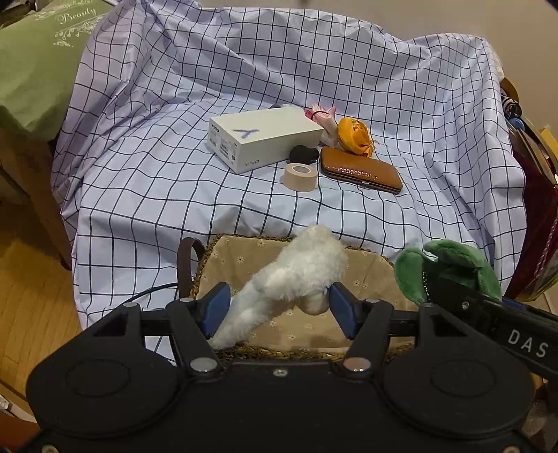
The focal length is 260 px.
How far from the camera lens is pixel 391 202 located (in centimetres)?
38.9

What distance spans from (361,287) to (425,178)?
0.293 metres

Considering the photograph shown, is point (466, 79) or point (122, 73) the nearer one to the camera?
point (122, 73)

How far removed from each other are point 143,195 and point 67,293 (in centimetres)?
75.5

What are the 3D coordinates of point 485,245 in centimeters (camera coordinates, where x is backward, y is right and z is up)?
(-36.7, 37.2, -3.4)

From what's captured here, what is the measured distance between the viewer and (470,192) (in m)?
0.411

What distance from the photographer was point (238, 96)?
1.864 feet

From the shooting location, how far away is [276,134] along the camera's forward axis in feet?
1.253

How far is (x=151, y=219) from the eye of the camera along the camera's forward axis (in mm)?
301

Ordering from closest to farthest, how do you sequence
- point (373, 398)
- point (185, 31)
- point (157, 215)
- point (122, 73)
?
1. point (373, 398)
2. point (157, 215)
3. point (122, 73)
4. point (185, 31)

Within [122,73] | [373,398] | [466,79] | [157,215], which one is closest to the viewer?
[373,398]

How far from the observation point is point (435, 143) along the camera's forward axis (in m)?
0.543

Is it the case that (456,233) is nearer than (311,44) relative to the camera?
Yes

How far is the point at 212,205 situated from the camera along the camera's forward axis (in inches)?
12.70

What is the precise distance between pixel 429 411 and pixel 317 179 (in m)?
0.389

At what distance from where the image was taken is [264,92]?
1.845ft

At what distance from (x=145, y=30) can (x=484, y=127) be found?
0.748 m

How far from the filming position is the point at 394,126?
1.891ft

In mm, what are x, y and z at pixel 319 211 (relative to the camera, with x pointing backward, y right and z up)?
(-356, 53, 22)

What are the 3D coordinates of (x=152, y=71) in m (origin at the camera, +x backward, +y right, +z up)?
(-0.462, -0.294, 0.355)

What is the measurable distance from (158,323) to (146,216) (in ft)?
0.831

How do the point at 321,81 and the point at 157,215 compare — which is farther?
the point at 321,81

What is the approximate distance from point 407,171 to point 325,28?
387 mm
